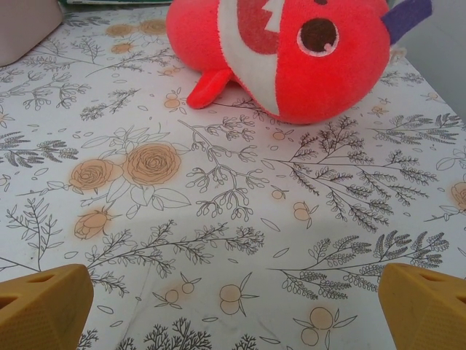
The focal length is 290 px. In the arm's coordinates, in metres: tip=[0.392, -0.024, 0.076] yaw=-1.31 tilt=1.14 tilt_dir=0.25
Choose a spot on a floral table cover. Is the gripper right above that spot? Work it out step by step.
Floral table cover: pixel (227, 227)
Where the gripper would land: (232, 323)
Error right in the picture ≈ -0.004 m
Error up in the picture ≈ 0.053 m
Picture right, in the arm's axes = (cos(yaw), sin(yaw)) = (cos(-1.31), sin(-1.31)) = (0.258, -0.966)
Picture up, in the arm's axes = (-sin(yaw), cos(yaw)) = (0.966, 0.258)
Move = error right * picture right + error up * picture up = -0.004 * (0.258, -0.966) + 0.053 * (0.966, 0.258) = (0.050, 0.018) m
Target = tip + move = (0.392, -0.024) + (0.050, 0.018) = (0.442, -0.006) m
Distance to move = sqrt(0.050^2 + 0.018^2) = 0.053 m
Lined up (within 0.02 m)? 0.053 >= 0.02, so no
